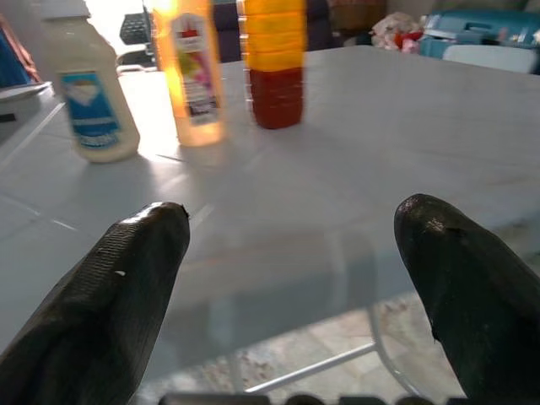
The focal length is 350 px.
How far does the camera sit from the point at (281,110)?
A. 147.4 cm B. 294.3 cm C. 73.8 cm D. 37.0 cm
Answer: D. 37.0 cm
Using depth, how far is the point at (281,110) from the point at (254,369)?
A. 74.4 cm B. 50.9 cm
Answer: A. 74.4 cm
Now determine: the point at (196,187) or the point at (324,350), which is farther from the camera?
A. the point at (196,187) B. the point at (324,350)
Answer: B. the point at (324,350)
